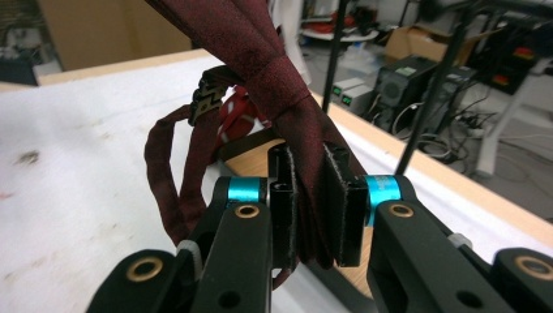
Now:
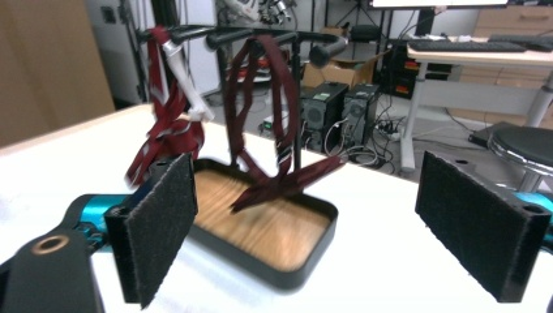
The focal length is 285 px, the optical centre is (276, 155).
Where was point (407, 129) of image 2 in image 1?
[496, 128]
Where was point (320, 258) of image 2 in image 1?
hidden
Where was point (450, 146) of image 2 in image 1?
[543, 159]
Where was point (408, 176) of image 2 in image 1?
[483, 182]
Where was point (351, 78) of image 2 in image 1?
[442, 56]
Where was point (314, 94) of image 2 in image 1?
[398, 67]
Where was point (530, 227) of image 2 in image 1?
on the gripper
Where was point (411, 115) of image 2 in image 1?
[507, 113]
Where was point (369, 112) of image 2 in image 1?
[455, 100]
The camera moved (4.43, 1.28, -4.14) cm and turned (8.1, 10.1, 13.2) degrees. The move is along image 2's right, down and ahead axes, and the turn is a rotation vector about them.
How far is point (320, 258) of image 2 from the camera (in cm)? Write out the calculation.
Match in image 1: hidden, so can't triangulate
Depth by eye ≈ 26.5 cm
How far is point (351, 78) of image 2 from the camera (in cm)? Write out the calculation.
Match in image 1: (442, 56)
Lens distortion: small
With the camera's turn undone = (442, 56) rotated by (-8.1, -10.1, -13.2) degrees = (357, 79)
Shift in x = 357 - 351 = 6 px, too small to triangulate
Depth by eye ≈ 231.7 cm
